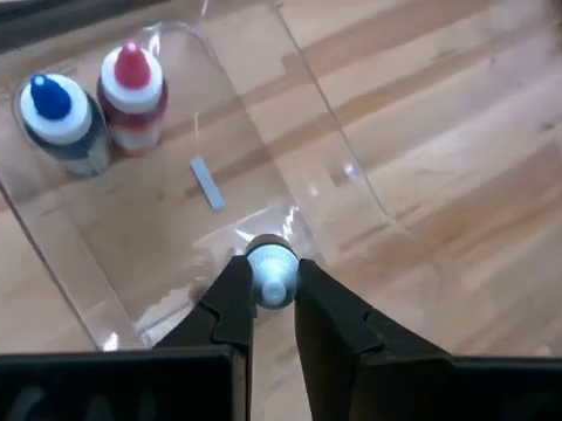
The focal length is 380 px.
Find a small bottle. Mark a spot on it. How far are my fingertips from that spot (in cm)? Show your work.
Where the fingertips would meet: pixel (284, 279), depth ~ 11.0 cm
Small bottle: pixel (60, 111), depth ~ 16.2 cm
Ahead = object depth - fingertip depth = 16.2 - 11.0 = 5.2 cm
Right of the fingertips ~ -9.1 cm
Down from the fingertips ~ -6.3 cm
Total distance = sqrt(ahead**2 + right**2 + down**2) = sqrt(5.2**2 + (-9.1)**2 + (-6.3)**2) = 12.2 cm
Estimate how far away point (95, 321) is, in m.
0.252
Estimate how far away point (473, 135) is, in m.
0.351
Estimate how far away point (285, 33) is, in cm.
30.8
